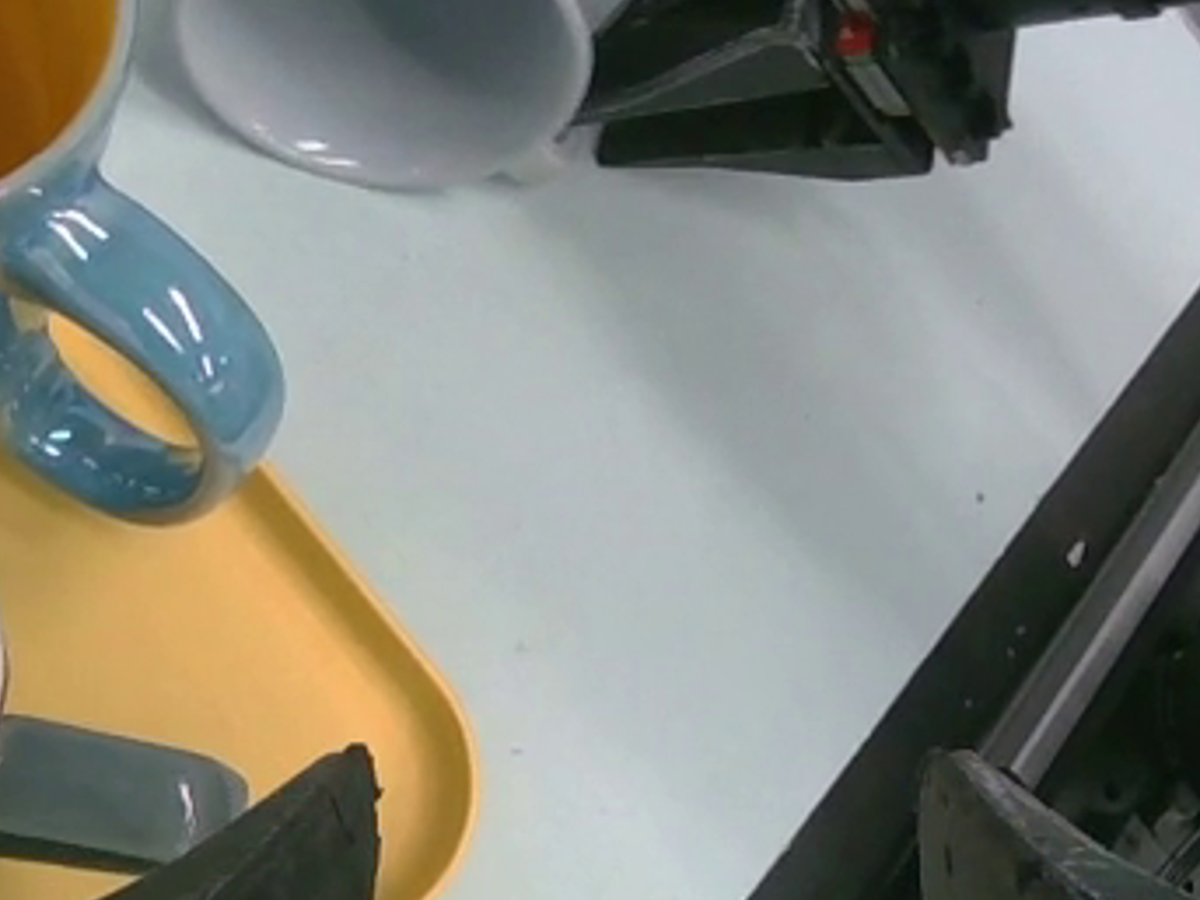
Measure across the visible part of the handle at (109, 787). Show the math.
True size: about 1.7 cm
Edge pixels: (94, 866), (119, 739)
Size in pixels = sqrt((119 - 94)^2 + (866 - 739)^2) = 129 px
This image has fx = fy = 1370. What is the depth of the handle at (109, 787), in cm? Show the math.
Distance from the camera = focal length * true size / size in pixels = 1370 * 1.7 / 129 = 18.1 cm
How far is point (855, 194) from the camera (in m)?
0.411
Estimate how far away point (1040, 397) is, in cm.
43.6
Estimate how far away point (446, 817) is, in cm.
29.6
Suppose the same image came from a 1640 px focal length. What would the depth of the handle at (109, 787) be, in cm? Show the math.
Distance from the camera = focal length * true size / size in pixels = 1640 * 1.7 / 129 = 21.6 cm
